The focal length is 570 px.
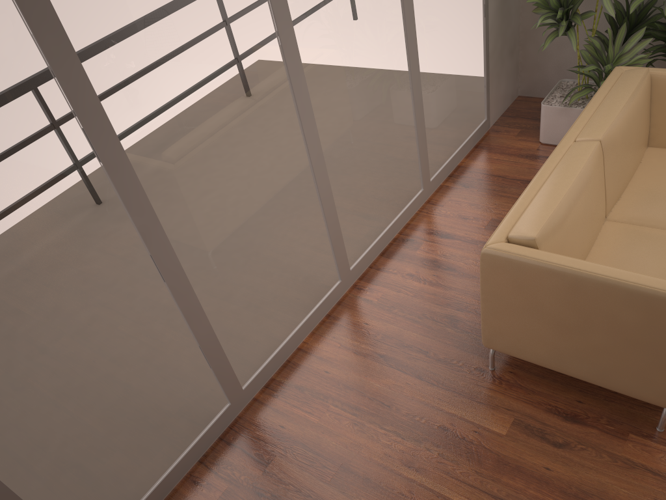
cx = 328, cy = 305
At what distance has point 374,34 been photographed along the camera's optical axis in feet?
10.0

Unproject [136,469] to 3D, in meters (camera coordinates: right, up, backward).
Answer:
(-0.86, -0.73, -2.57)

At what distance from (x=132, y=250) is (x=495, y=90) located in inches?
135

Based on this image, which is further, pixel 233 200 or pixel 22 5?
pixel 233 200

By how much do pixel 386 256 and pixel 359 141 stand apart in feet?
2.70

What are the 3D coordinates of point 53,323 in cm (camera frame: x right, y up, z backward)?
(-98, -6, -204)

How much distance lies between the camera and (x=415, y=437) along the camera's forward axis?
2.74 m

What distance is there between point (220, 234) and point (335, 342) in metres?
1.04

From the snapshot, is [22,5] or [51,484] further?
[51,484]

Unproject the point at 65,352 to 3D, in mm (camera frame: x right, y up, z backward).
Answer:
(-969, -172, -2112)

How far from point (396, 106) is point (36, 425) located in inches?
101

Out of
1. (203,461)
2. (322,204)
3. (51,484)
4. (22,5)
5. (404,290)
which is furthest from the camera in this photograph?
(404,290)

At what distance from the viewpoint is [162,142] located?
86.2 inches

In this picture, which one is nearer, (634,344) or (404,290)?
(634,344)

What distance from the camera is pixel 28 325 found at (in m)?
1.97

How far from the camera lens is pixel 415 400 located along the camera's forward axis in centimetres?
290

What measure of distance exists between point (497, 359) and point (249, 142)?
64.6 inches

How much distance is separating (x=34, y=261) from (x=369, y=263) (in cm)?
216

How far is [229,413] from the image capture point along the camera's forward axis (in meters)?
2.98

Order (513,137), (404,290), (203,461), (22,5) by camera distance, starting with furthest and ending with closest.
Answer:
(513,137) → (404,290) → (203,461) → (22,5)

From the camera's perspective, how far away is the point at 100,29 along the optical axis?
187 cm

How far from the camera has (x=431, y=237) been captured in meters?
3.80

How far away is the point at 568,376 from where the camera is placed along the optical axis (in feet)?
9.24
